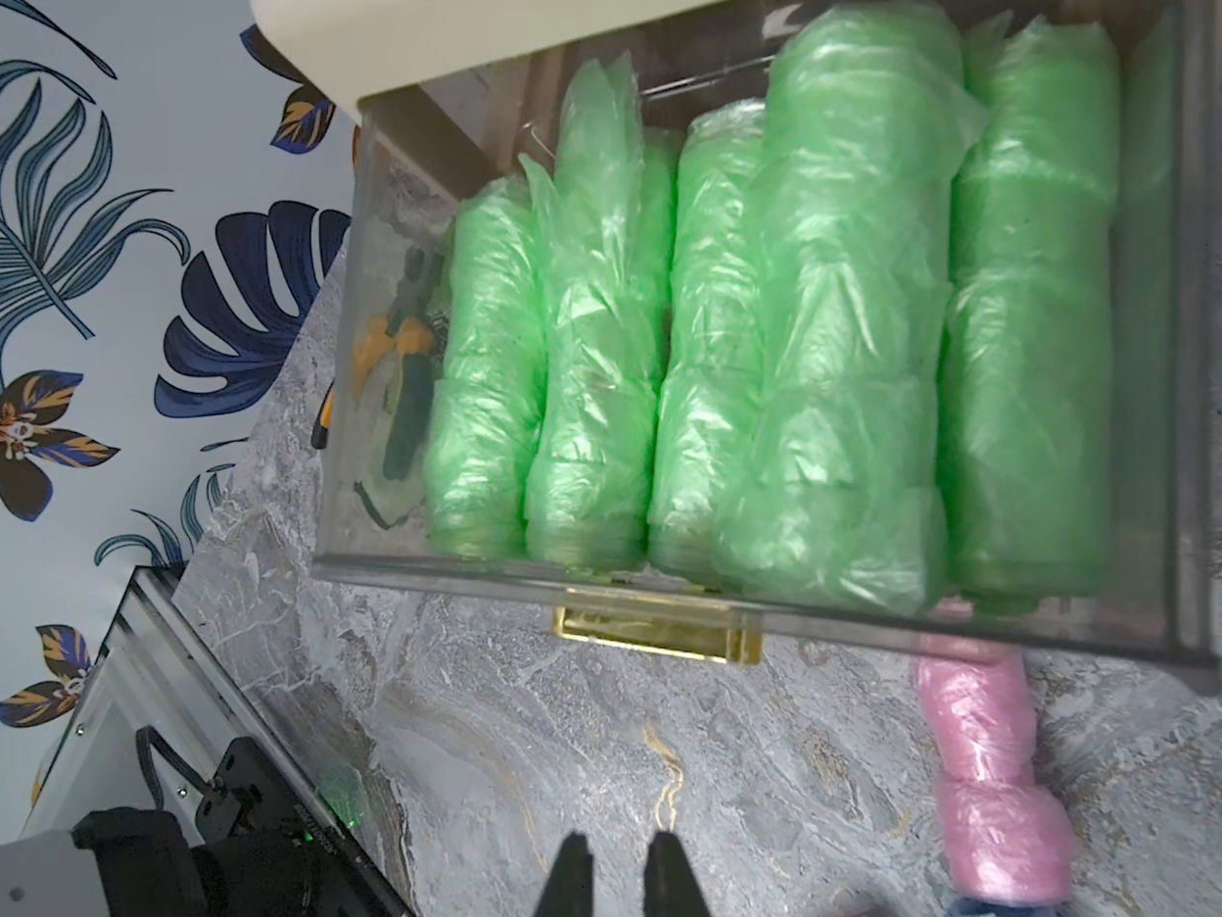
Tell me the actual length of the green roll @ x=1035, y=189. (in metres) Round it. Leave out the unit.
0.10
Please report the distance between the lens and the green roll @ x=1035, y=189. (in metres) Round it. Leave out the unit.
0.12
